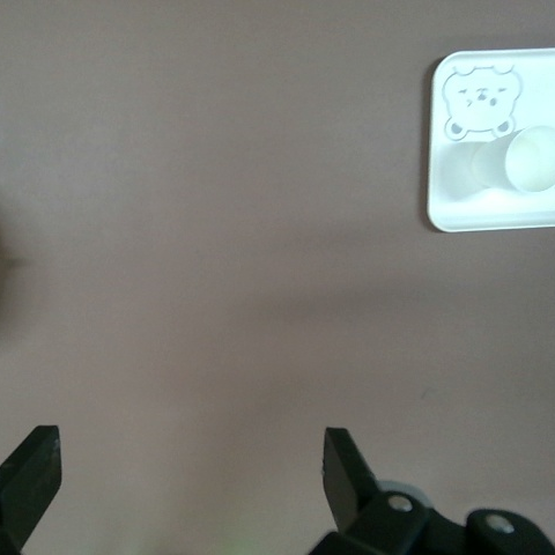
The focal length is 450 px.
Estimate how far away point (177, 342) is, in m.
0.61
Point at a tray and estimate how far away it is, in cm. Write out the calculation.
Location: (449, 208)
Endpoints: (506, 50), (506, 229)
Span in pixels = 229 - 50 = 179 px
Physical span ≈ 22.5 cm
Depth = focal length · physical span / span in pixels = 450 · 22.5 / 179 = 56.6 cm
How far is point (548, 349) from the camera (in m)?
0.64
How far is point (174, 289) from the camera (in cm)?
59.5
